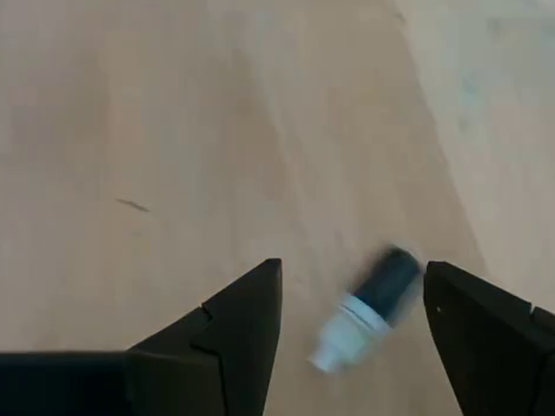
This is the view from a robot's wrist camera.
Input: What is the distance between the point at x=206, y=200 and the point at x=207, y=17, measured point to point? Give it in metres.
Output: 0.092
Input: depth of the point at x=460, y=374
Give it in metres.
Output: 0.081
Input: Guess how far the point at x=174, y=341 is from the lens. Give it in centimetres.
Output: 6.3
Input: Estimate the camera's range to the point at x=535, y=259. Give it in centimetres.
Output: 14.6
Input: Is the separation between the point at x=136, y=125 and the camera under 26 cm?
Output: yep
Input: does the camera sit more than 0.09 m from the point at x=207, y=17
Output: yep
